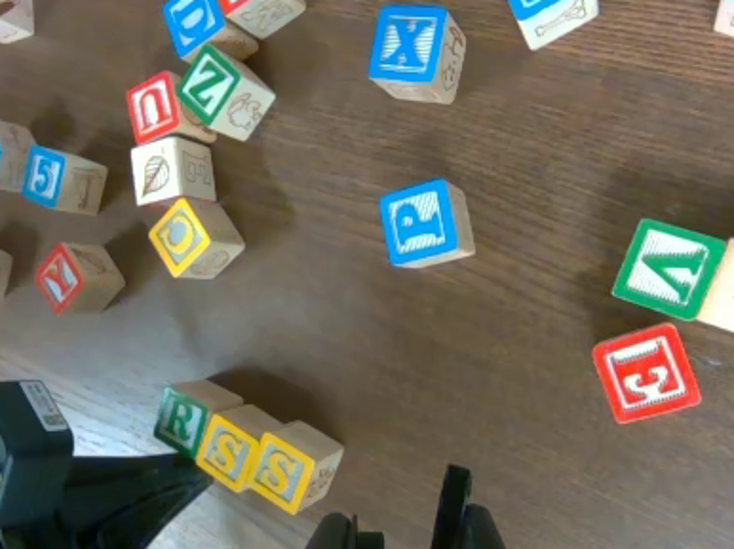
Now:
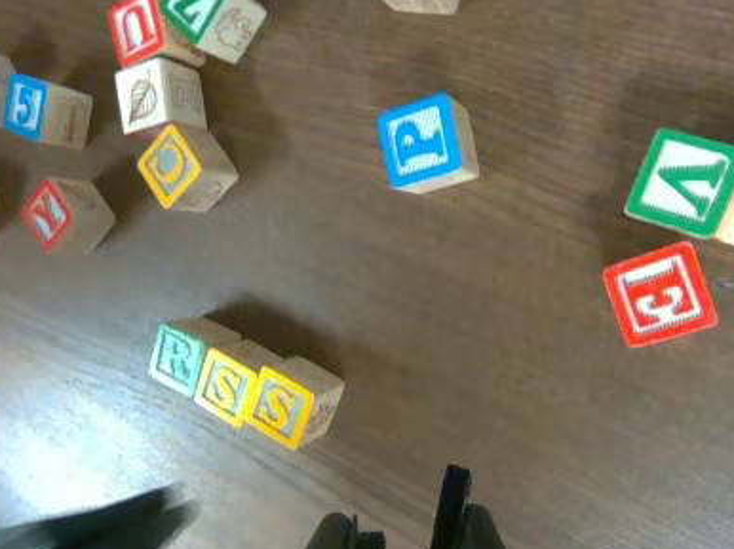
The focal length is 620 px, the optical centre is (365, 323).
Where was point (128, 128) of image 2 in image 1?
[141, 200]
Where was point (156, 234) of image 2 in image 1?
[164, 298]
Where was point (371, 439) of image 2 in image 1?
[369, 504]
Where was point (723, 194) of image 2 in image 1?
[703, 281]
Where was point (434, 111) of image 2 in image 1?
[432, 195]
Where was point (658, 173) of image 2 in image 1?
[642, 260]
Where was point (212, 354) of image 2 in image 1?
[215, 419]
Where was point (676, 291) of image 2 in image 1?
[661, 371]
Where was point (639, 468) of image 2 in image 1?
[631, 538]
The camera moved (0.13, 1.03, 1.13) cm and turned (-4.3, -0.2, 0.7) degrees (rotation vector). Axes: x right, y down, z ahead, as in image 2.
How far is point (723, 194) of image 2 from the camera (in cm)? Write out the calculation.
In image 1: (703, 281)
Lens distortion: small
Without the rotation = (703, 281) rotated by (4.3, 0.2, -0.7) degrees = (708, 230)
Disparity in y = 230 − 194 = 36 px
Pixels from centre = 230 − 323 = -93 px
Depth = (focal length × move down − pixels from centre × move ahead) / disparity = (620 × 1.03 − (-93) × 1.13) / 36 = (638.6 − (-105.09)) / 36 = 743.69 / 36 = 20.7 cm
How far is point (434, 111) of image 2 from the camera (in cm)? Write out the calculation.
In image 1: (432, 195)
Lens distortion: small
Without the rotation = (432, 195) rotated by (4.3, 0.2, -0.7) degrees = (434, 145)
Disparity in y = 145 − 111 = 34 px
Pixels from centre = 145 − 323 = -178 px
Depth = (focal length × move down − pixels from centre × move ahead) / disparity = (620 × 1.03 − (-178) × 1.13) / 34 = (638.6 − (-201.14)) / 34 = 839.74 / 34 = 24.7 cm
